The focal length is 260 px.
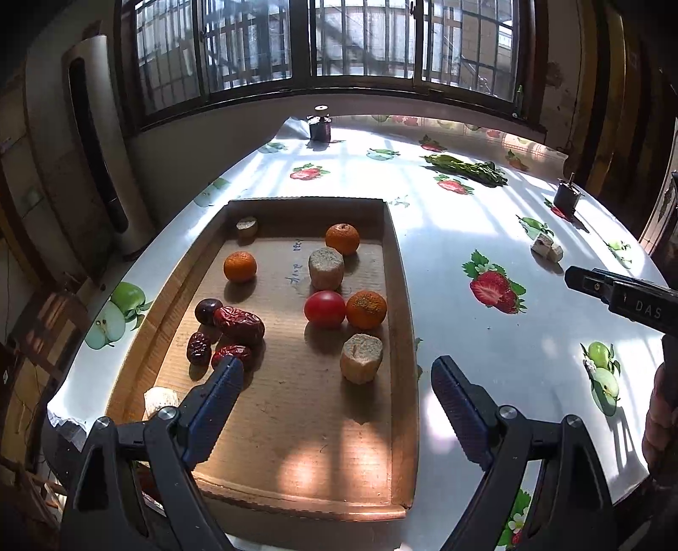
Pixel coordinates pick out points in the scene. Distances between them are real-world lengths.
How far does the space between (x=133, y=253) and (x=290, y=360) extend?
1.976 m

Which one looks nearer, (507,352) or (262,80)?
(507,352)

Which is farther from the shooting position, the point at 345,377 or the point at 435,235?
the point at 435,235

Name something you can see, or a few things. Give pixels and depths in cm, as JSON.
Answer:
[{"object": "tomato", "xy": [325, 308], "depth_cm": 19.6}, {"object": "cardboard tray", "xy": [398, 271], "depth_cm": 21.7}]

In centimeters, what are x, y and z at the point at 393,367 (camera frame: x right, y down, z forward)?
(4.0, 6.0, 18.1)

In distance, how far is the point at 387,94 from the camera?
1.018 meters

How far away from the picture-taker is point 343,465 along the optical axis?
136 mm

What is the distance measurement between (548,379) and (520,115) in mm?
1506

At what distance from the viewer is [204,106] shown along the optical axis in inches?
45.33

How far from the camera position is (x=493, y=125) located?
99.6 cm

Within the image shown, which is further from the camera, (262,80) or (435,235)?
(262,80)

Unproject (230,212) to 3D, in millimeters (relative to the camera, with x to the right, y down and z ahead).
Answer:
(-138, -94, 307)

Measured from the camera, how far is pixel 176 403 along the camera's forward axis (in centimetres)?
14.5

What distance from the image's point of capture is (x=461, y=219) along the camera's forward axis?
0.334 m

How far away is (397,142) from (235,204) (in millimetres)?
504

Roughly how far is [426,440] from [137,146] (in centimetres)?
213.9

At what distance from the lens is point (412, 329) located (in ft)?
0.547

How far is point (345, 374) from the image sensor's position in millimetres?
170
